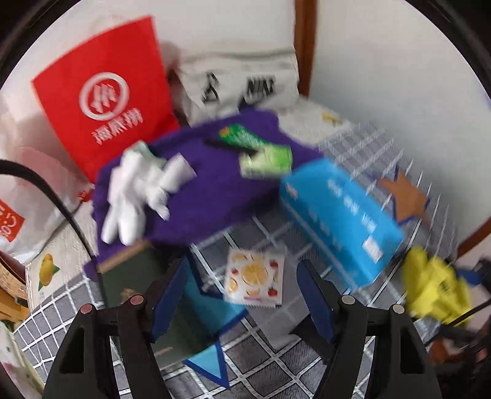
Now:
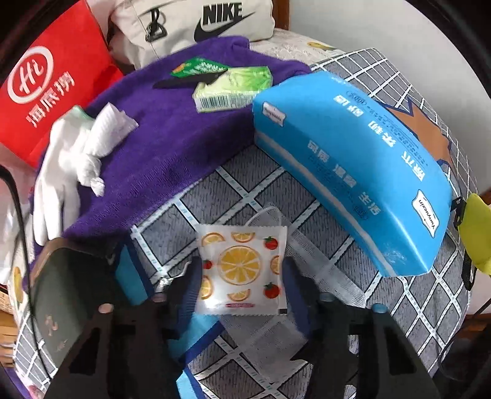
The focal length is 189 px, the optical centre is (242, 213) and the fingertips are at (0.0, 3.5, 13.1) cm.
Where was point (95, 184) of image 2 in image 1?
[162, 211]
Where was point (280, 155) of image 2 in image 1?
[292, 214]
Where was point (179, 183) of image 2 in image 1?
[229, 223]
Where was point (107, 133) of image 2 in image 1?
[178, 176]
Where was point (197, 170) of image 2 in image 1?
[241, 216]
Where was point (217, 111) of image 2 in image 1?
[256, 180]
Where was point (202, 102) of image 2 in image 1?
[246, 171]
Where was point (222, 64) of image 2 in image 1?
[258, 137]
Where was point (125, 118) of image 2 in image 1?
[188, 167]
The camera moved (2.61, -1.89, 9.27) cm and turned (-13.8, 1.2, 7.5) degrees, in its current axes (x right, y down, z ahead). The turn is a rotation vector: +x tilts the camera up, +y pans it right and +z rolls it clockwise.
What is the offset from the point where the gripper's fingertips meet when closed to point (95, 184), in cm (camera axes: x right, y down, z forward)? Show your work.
Match in image 1: (162, 211)
Lens distortion: too large to triangulate
Estimated depth ≈ 14.0 cm
Right of the camera ≈ -14.2 cm
Down from the camera ≈ -2.8 cm
Offset = (right, down, depth) - fingertips = (-14.2, -2.8, 14.0) - (0.0, 3.5, 13.1) = (-14.2, -6.3, 0.9) cm
Between the fingers? no
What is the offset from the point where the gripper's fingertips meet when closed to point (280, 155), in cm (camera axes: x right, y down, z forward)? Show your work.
Match in image 1: (292, 214)
Lens distortion: small
With the camera's turn undone = (292, 214) rotated by (13.8, -1.2, -7.5) degrees = (286, 161)
Disparity in x = 286 - 280 = 6 px, too small to triangulate
Estimated depth ≈ 13.6 cm
Right of the camera ≈ 2.9 cm
Down from the camera ≈ -4.4 cm
Offset = (right, down, depth) - fingertips = (2.9, -4.4, 13.6) - (0.0, 3.5, 13.1) = (2.9, -7.9, 0.5) cm
Between the fingers? no
